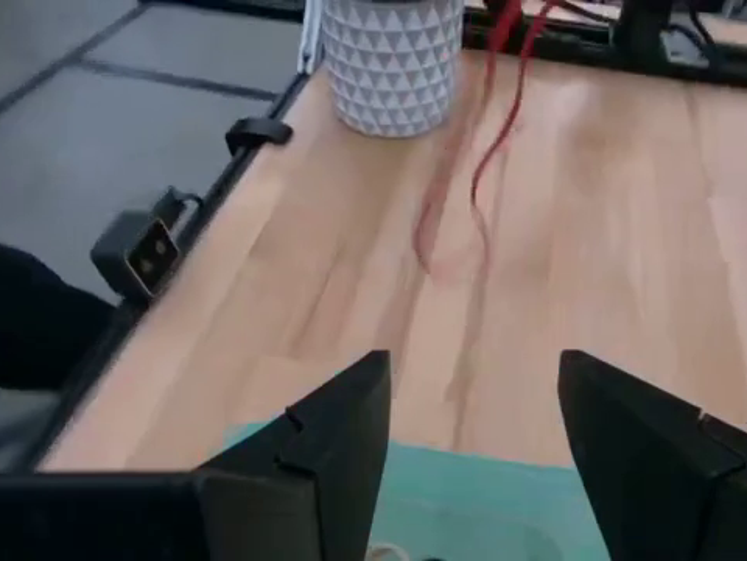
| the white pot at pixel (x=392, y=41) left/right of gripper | Left. |
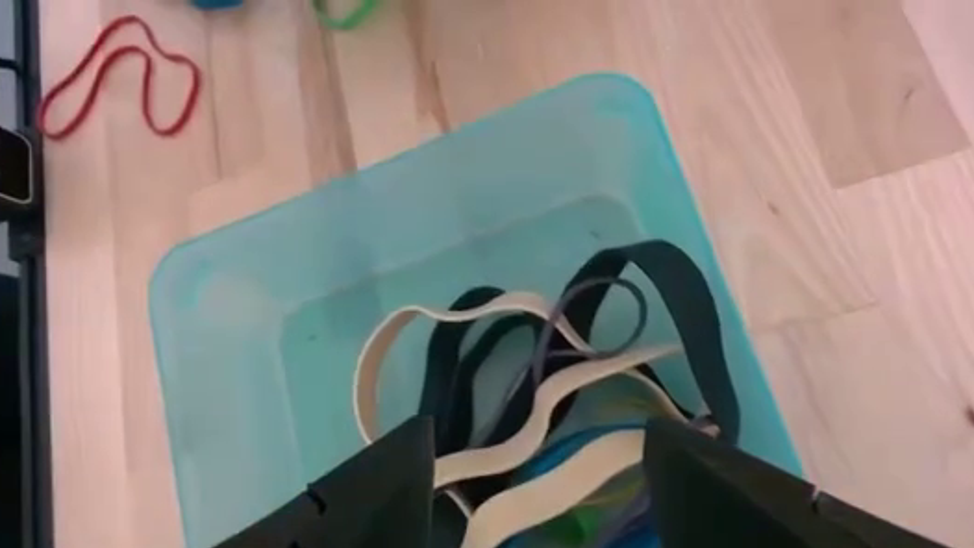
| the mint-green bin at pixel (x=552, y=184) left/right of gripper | Right. |
